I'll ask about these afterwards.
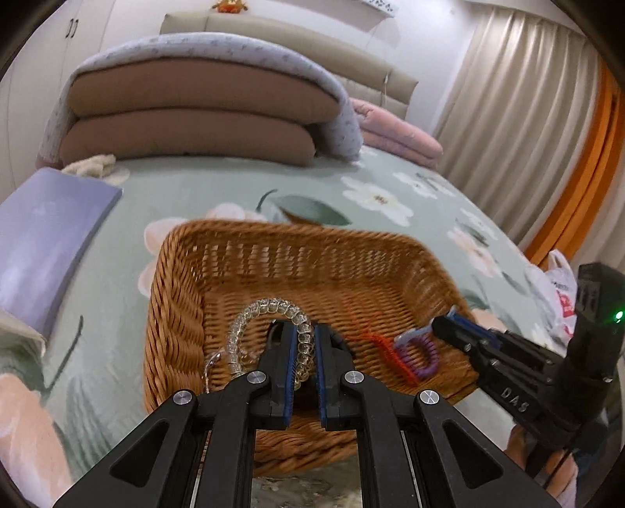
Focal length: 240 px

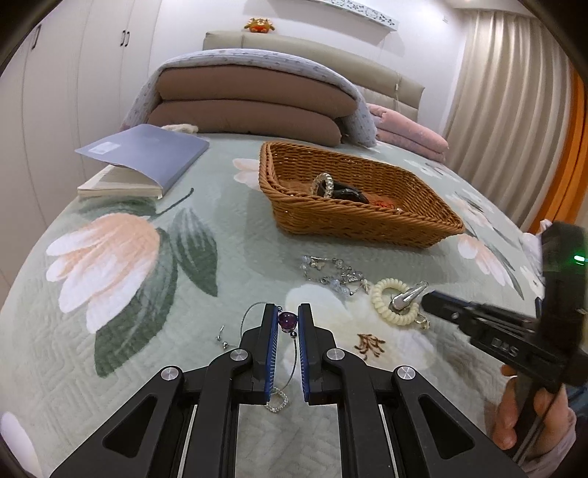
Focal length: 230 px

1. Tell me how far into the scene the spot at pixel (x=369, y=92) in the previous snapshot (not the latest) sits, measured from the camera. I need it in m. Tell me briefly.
Estimated at 1.381 metres.
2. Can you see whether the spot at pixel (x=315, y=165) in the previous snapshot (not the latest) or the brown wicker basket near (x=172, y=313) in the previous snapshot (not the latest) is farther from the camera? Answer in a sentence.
The spot at pixel (x=315, y=165) in the previous snapshot (not the latest) is the farther one.
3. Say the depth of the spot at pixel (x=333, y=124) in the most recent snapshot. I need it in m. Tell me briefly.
Close to 0.656 metres.
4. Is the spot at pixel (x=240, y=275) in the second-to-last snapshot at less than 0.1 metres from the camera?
no
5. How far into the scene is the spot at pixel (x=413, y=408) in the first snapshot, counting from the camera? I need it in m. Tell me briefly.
Close to 0.064 metres.
